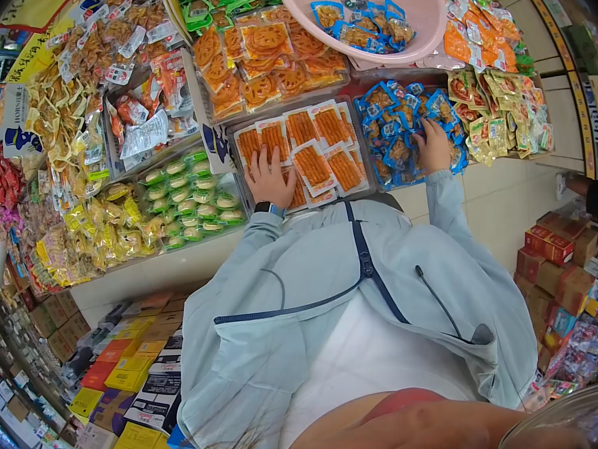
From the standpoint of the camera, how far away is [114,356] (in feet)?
2.76

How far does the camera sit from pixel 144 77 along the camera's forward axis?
46.5 cm

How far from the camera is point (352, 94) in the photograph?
1.702ft

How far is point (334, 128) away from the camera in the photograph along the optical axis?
52.8 cm

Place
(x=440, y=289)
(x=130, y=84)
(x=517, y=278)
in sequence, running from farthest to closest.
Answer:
1. (x=517, y=278)
2. (x=130, y=84)
3. (x=440, y=289)

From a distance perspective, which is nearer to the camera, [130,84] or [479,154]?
[130,84]

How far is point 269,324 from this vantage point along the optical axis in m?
0.20

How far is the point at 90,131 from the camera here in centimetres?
43.6

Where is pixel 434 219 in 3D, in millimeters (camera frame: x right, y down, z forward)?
(271, -12, 427)

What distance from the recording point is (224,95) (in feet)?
1.34

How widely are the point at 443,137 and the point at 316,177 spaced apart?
0.31 meters

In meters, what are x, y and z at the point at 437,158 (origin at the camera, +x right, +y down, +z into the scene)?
(0.301, -0.146, 0.449)

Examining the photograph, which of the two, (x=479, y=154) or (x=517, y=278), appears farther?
(x=517, y=278)

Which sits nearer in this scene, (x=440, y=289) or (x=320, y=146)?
(x=440, y=289)

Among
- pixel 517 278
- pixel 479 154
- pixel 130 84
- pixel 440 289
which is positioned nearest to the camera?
pixel 440 289

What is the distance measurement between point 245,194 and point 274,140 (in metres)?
0.14

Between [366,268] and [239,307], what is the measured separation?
0.15 m

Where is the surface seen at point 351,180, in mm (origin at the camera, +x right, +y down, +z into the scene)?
(124, -104, 551)

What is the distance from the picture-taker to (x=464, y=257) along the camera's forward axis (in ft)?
0.79

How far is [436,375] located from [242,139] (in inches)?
22.43

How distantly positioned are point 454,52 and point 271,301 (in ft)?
2.09

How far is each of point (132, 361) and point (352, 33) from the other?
140.5 centimetres

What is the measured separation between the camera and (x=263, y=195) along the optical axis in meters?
0.53
